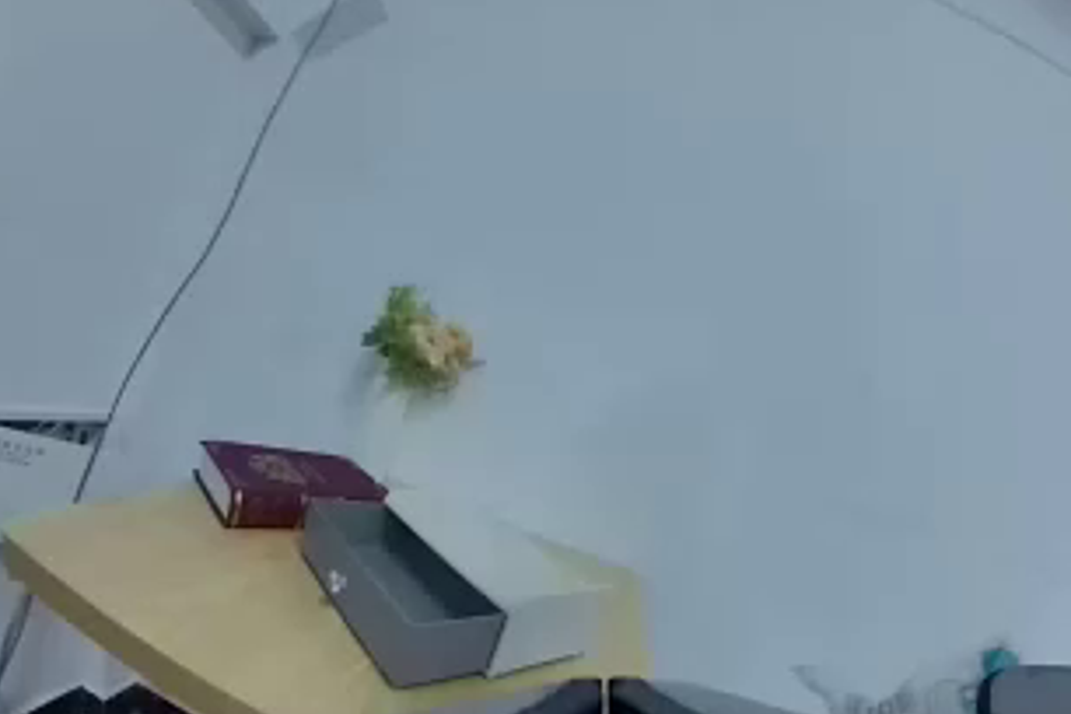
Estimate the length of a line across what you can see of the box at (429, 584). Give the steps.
Actual span ≈ 23.0 cm
Opposite edges: (329, 597), (569, 568)
Span in the image = √((569 - 329)² + (597 - 568)²) = 242 px
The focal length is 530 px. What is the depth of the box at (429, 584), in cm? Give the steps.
Distance = focal length · actual span / span in the image = 530 · 23.0 / 242 = 50.4 cm
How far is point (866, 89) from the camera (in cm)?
86.1
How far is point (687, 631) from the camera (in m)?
0.85
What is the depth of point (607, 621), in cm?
63.8
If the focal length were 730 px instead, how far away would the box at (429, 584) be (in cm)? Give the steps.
Distance = focal length · actual span / span in the image = 730 · 23.0 / 242 = 69.4 cm
